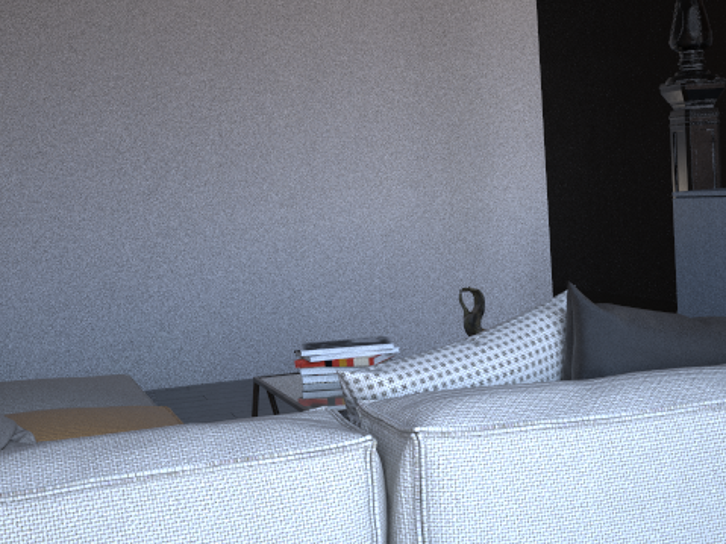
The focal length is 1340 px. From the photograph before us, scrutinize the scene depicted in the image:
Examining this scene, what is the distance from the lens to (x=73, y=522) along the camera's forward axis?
5.19ft

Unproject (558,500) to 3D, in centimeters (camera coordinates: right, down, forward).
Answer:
(26, 30, 174)

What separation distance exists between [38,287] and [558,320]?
15.9ft

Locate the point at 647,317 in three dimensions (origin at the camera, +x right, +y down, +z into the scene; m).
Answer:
(0.45, 0.07, 2.12)

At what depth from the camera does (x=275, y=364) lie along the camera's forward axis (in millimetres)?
6957

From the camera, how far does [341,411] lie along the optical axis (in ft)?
10.8

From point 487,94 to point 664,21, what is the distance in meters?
2.34

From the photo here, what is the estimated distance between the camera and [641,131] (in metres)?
9.41

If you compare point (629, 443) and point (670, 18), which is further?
point (670, 18)

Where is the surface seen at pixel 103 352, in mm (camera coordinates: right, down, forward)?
(-1292, 403, 6720)

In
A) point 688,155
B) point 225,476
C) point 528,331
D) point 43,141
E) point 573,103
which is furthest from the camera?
point 573,103

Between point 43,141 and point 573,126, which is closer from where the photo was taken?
point 43,141

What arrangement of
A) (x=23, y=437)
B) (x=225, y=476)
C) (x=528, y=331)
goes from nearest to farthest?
(x=225, y=476) < (x=528, y=331) < (x=23, y=437)

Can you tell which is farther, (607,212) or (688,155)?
(607,212)

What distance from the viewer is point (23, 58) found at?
6560 millimetres

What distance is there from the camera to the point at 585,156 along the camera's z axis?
1033 centimetres

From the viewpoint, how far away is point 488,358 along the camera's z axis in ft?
6.79

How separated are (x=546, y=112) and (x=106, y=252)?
5.23 m

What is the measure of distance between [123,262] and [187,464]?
17.0 feet

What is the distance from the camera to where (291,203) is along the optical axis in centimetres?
694

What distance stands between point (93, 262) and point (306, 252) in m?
1.08

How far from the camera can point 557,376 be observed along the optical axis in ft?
7.09

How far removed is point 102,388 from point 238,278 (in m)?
2.66
